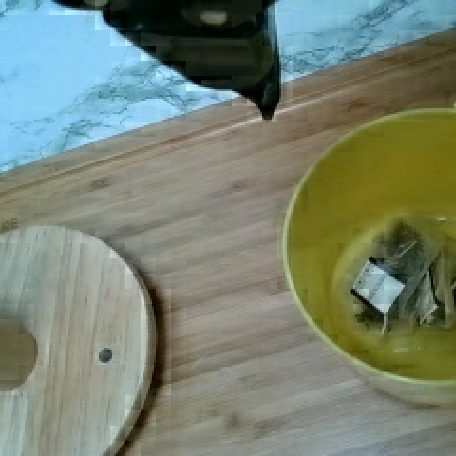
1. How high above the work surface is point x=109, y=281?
4.3 cm.
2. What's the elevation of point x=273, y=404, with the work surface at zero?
1.7 cm.
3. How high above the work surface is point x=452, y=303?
3.9 cm.
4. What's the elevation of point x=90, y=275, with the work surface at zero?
4.3 cm.
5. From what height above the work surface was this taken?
29.5 cm.
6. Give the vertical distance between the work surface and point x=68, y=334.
4.3 cm.
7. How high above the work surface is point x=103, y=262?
4.3 cm.
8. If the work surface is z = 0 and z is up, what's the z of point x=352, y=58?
0.0 cm.
